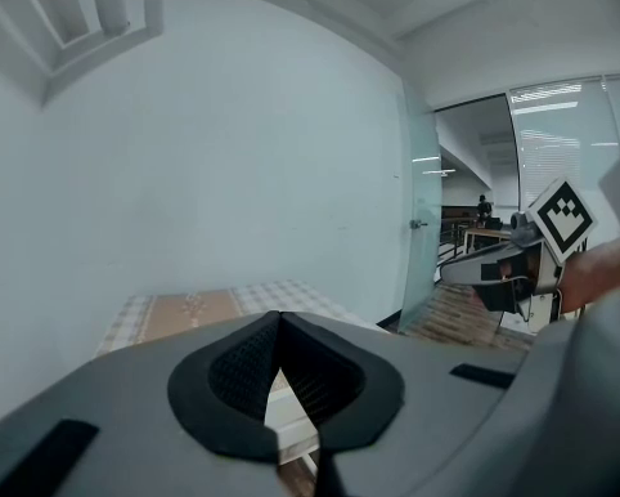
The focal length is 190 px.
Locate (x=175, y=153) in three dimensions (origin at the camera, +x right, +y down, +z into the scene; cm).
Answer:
(-56.8, -39.2, 64.2)

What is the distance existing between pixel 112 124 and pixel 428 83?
3276 millimetres

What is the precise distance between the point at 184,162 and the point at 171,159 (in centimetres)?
5.9

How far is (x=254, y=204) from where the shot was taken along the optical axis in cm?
90.3

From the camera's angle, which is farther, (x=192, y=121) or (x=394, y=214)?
(x=394, y=214)

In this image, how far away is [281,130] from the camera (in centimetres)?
91.4

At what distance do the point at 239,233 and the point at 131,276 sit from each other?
0.52 m

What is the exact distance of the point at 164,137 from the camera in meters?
0.60

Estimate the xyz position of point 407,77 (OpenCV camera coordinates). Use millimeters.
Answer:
(1297, -2044, 1778)

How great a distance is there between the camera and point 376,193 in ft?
4.85

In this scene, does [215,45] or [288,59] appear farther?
[288,59]

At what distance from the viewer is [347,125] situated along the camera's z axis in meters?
1.20

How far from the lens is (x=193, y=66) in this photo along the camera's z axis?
1.875 feet

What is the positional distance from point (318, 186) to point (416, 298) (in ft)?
5.36

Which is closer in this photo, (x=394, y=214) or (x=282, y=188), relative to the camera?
(x=282, y=188)

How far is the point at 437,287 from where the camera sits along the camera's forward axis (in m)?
2.84

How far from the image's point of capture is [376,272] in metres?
1.60
